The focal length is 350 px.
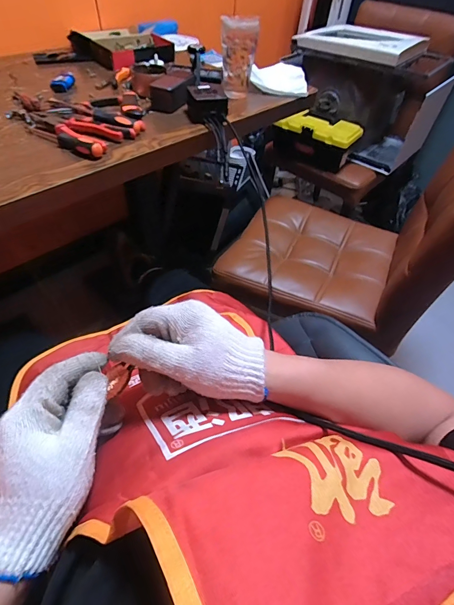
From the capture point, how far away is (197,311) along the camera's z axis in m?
0.31

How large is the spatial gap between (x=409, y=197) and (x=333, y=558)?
1662 mm

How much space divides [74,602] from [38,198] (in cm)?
121.8

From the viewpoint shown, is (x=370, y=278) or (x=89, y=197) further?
(x=89, y=197)

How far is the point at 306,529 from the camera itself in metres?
0.19

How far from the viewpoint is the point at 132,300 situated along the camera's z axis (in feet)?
4.06

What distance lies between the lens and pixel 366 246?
96.2 centimetres

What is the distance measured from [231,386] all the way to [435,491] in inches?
6.29

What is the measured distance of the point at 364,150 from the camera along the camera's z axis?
1.32 meters

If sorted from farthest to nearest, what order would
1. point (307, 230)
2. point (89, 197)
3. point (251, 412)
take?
point (89, 197) → point (307, 230) → point (251, 412)

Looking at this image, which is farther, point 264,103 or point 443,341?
point 443,341

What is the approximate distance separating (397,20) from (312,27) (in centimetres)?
39.8

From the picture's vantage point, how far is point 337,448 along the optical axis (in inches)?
9.30

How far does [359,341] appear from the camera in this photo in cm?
57.2

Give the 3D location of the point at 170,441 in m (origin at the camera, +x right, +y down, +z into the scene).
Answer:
(-0.048, 0.117, 0.290)

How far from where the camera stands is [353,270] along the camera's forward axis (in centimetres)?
89.9

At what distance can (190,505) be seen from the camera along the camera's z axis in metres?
0.19

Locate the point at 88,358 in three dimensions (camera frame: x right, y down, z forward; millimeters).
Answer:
(-123, 50, 309)

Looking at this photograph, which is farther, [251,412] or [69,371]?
[251,412]

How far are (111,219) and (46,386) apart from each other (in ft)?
3.66

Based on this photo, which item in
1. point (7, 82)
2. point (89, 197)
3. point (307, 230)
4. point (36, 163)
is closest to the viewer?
point (36, 163)

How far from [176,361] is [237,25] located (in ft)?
2.53

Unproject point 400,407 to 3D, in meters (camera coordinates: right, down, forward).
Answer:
(0.172, 0.104, 0.343)
